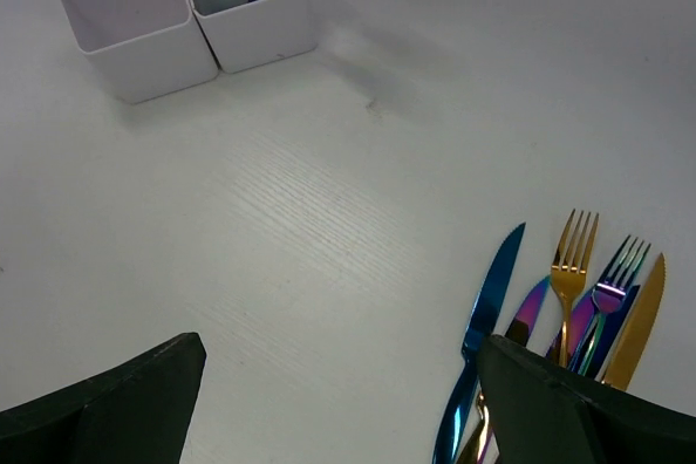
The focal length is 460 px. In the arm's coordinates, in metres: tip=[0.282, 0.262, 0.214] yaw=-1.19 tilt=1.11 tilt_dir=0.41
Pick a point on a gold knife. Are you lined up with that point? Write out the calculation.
Gold knife: at (639, 325)
Where the gripper would land if lowered straight down: (357, 375)
Gap right in the image ≈ 0.213 m
Gap up in the image ≈ 0.034 m
Image right, in the arm's axes = (cos(yaw), sin(yaw)) = (cos(-1.19), sin(-1.19)) = (0.372, -0.928)
Image up, in the arm's axes = (-sin(yaw), cos(yaw)) = (0.928, 0.372)
Move = gap right · image right + gap up · image up = 0.213 · (0.372, -0.928) + 0.034 · (0.928, 0.372) = (0.111, -0.185) m
New position = tip + move = (0.282, 0.262) + (0.111, -0.185) = (0.393, 0.077) m
Length of the move = √(0.111² + (-0.185)²) = 0.216 m
Lined up (within 0.02 m)? 0.216 ≥ 0.02, so no
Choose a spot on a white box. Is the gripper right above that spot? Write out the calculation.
White box: at (147, 47)
Where the gripper would land if lowered straight down: (357, 375)
Gap right in the image ≈ -0.161 m
Gap up in the image ≈ 0.252 m
Image right, in the arm's axes = (cos(yaw), sin(yaw)) = (cos(-1.19), sin(-1.19)) = (0.372, -0.928)
Image up, in the arm's axes = (-sin(yaw), cos(yaw)) = (0.928, 0.372)
Move = gap right · image right + gap up · image up = -0.161 · (0.372, -0.928) + 0.252 · (0.928, 0.372) = (0.174, 0.243) m
New position = tip + move = (0.282, 0.262) + (0.174, 0.243) = (0.456, 0.505) m
Length of the move = √(0.174² + 0.243²) = 0.299 m
Lined up (within 0.02 m)? 0.299 ≥ 0.02, so no
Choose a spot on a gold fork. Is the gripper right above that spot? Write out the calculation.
Gold fork: at (568, 266)
Where the gripper would land if lowered straight down: (357, 375)
Gap right in the image ≈ 0.166 m
Gap up in the image ≈ 0.082 m
Image right, in the arm's axes = (cos(yaw), sin(yaw)) = (cos(-1.19), sin(-1.19)) = (0.372, -0.928)
Image up, in the arm's axes = (-sin(yaw), cos(yaw)) = (0.928, 0.372)
Move = gap right · image right + gap up · image up = 0.166 · (0.372, -0.928) + 0.082 · (0.928, 0.372) = (0.138, -0.124) m
New position = tip + move = (0.282, 0.262) + (0.138, -0.124) = (0.420, 0.138) m
Length of the move = √(0.138² + (-0.124)²) = 0.186 m
Lined up (within 0.02 m)? 0.186 ≥ 0.02, so no
